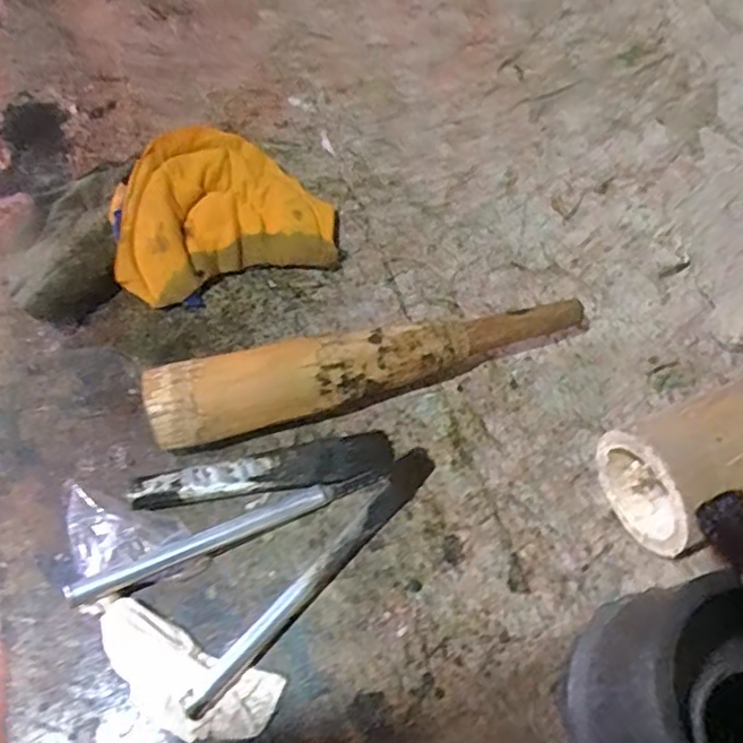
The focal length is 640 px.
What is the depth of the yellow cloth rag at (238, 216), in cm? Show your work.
Endpoints: (109, 216), (337, 216)
Real size ≈ 16.4 cm
Size in pixels = 337 - 109 = 228 px
Depth = focal length * real size / size in pixels = 640 * 16.4 / 228 = 46.0 cm
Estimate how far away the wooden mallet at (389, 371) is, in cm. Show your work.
Endpoints: (147, 413), (584, 321)
Real size ≈ 28.0 cm
Size in pixels = sqrt((584 - 147)^2 + (413 - 321)^2) = 447 px
Depth = focal length * real size / size in pixels = 640 * 28.0 / 447 = 40.1 cm
